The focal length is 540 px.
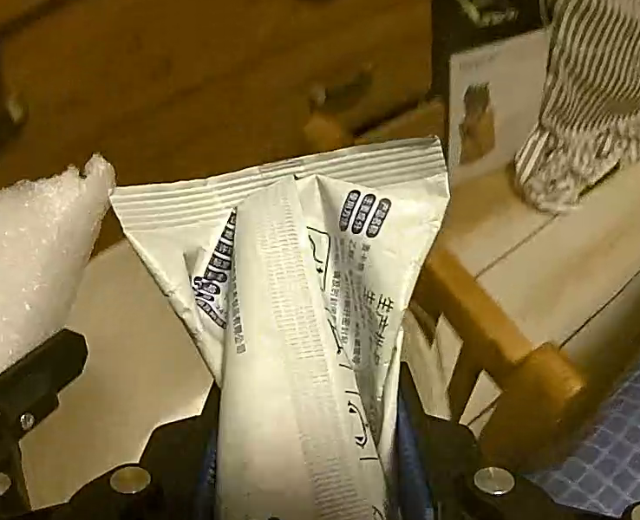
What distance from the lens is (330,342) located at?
0.101m

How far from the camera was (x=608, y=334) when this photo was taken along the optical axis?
0.780 meters

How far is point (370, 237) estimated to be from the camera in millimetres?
123

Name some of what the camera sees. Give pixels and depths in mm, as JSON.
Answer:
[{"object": "snack wrapper", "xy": [314, 347], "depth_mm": 100}]

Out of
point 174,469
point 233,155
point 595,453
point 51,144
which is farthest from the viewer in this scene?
point 233,155

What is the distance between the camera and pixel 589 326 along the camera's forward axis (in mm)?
790

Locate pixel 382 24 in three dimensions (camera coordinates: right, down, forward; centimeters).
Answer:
(8.3, -30.6, 64.7)

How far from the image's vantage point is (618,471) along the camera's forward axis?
0.730 ft

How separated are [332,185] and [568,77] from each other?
89.5 cm

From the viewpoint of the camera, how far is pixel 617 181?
94.7 centimetres

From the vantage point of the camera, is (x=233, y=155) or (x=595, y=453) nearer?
(x=595, y=453)

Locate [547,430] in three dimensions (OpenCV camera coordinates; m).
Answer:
(0.110, 0.083, 0.234)

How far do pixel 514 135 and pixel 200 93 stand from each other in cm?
60.2

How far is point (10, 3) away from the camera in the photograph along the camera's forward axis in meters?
0.377

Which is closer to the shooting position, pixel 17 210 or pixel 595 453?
pixel 17 210

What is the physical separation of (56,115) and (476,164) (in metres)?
0.714

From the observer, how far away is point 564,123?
92.9cm

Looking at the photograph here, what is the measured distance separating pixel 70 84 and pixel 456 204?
0.695 meters
